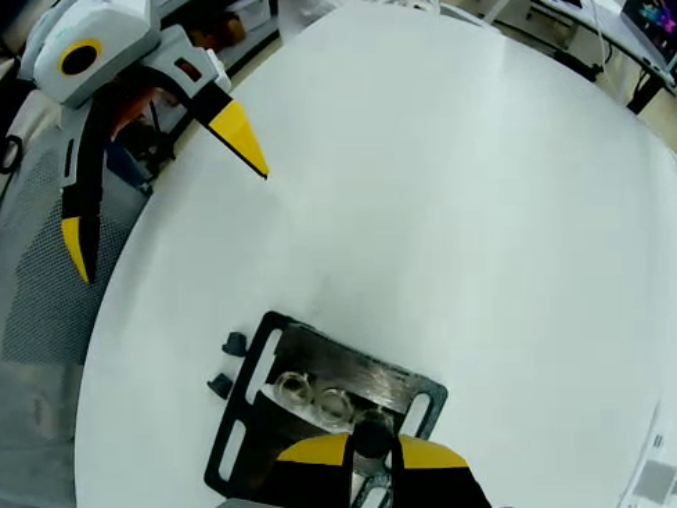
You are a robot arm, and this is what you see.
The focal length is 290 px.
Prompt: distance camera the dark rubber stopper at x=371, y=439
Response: Looks like 10.6 centimeters.

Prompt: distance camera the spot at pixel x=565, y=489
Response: Looks like 12.6 centimeters.

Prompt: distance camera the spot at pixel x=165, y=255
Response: Looks like 23.0 centimeters.

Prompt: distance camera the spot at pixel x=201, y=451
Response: Looks like 17.1 centimeters.

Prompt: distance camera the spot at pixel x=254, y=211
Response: Looks like 23.2 centimeters.

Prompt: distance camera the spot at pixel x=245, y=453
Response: Looks like 16.4 centimeters.

